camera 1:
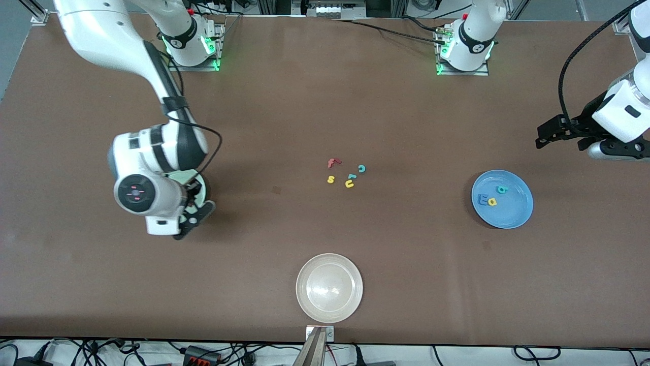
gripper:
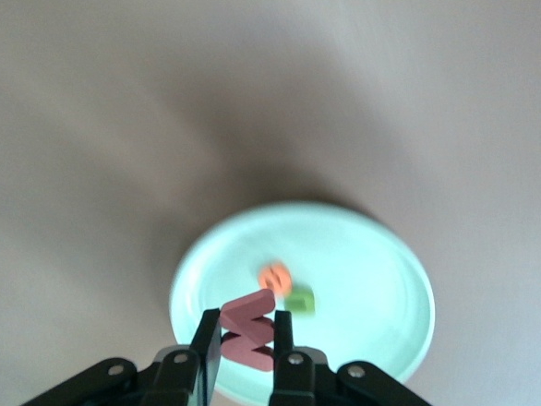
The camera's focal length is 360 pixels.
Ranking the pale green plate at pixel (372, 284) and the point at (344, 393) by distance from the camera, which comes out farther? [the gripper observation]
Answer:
the pale green plate at pixel (372, 284)
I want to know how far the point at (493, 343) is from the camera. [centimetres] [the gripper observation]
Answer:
Roughly 29.7cm from the viewpoint.
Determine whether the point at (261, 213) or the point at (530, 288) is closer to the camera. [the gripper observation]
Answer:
The nearer one is the point at (261, 213).
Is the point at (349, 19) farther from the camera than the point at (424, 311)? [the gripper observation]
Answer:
no
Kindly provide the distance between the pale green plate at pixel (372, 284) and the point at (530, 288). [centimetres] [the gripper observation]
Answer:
They're about 12.2cm apart.
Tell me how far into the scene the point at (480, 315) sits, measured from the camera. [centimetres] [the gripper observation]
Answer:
About 28.6cm from the camera.
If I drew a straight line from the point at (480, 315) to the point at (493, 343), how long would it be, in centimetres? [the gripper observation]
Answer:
My estimate is 3.4cm.
